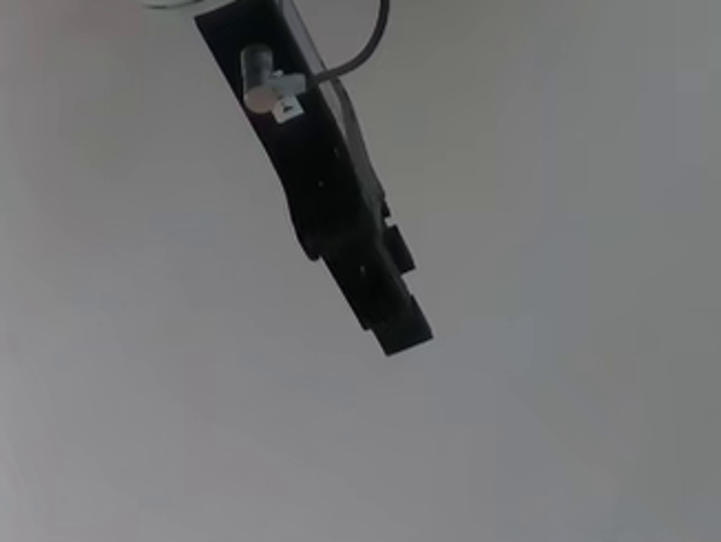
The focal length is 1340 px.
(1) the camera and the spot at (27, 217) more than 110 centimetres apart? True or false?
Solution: false
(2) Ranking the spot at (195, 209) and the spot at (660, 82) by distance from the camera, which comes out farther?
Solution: the spot at (195, 209)
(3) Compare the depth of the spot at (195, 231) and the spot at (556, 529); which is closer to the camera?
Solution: the spot at (556, 529)
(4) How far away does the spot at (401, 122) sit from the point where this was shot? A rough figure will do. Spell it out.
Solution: sixty-one centimetres
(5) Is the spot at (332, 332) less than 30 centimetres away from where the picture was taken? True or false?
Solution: false
